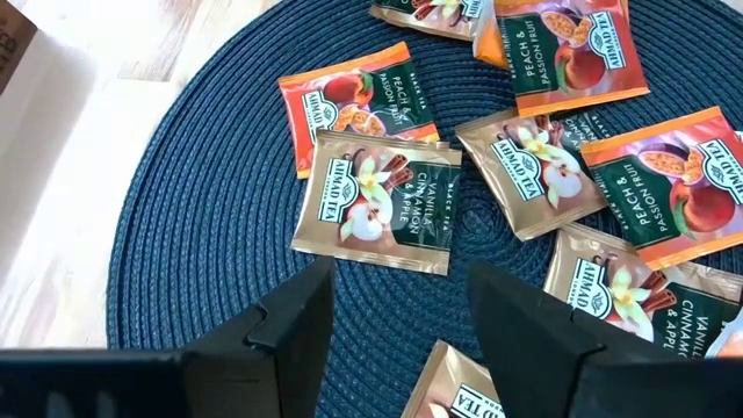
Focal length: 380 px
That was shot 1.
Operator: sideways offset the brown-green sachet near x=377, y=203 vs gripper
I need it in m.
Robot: 0.009 m left.
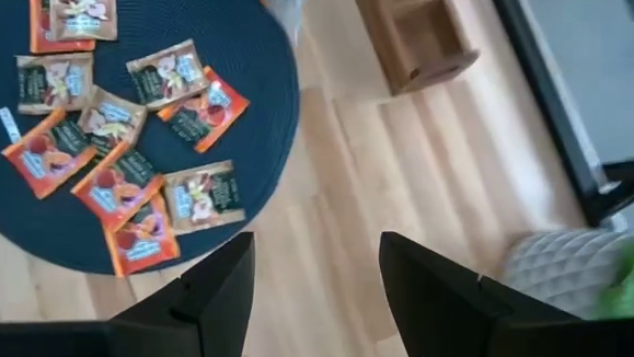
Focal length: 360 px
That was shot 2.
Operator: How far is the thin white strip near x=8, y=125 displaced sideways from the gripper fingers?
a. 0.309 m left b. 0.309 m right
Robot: a
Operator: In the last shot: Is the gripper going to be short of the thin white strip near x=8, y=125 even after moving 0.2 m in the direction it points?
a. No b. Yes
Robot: b
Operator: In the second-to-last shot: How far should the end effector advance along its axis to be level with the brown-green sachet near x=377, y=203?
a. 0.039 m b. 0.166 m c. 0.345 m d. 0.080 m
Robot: d
